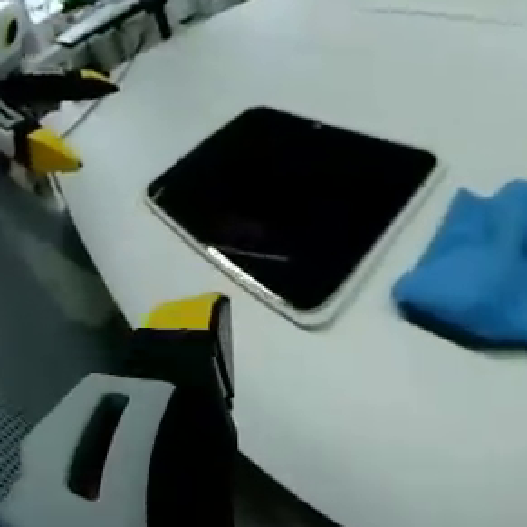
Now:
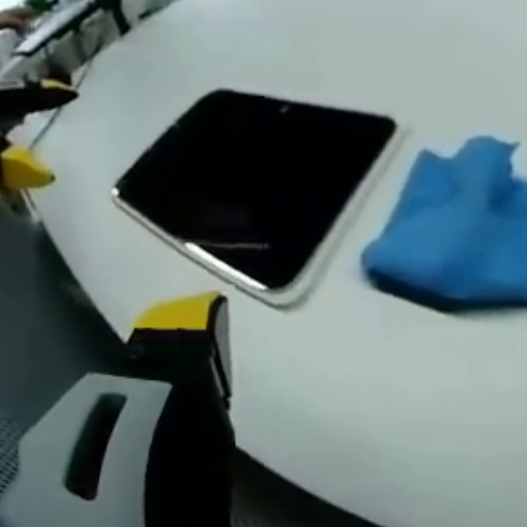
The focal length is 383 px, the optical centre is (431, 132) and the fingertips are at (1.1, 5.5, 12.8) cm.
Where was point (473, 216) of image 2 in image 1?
[506, 258]
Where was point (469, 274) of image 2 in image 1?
[499, 314]
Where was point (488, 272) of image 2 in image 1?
[517, 314]
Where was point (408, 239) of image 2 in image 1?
[441, 275]
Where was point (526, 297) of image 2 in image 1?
out of view
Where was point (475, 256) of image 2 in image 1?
[506, 297]
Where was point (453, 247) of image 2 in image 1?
[485, 286]
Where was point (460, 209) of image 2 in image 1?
[494, 249]
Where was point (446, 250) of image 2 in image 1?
[478, 289]
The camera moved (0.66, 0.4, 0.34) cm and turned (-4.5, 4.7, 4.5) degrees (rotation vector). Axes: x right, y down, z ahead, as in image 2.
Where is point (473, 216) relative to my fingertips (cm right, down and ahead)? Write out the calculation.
Match in image 1: (506, 258)
Lens distortion: small
Corrected for the turn = (506, 258) rotated by (4.5, -4.7, -4.5) degrees = (481, 219)
Parallax in x = 481 - 473 = 8 px, too small to triangulate
Estimated depth ≈ 19.8 cm
Right of the camera ≈ 2.2 cm
Down from the camera ≈ 4.5 cm
Offset = (right, down, depth) - fingertips = (2.2, 4.5, 19.8) - (1.1, 5.5, 12.8) = (1.1, -1.0, 7.0) cm
Would the fingertips close on that exact spot? no
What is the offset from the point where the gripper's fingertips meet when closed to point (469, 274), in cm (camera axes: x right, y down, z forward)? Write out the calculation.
Match in image 1: (499, 314)
Lens distortion: too large to triangulate
Estimated depth ≈ 17.2 cm
Right of the camera ≈ 1.8 cm
Down from the camera ≈ 6.7 cm
Offset = (right, down, depth) - fingertips = (1.8, 6.7, 17.2) - (1.1, 5.5, 12.8) = (0.7, 1.2, 4.4) cm
Would the fingertips close on that exact spot? no
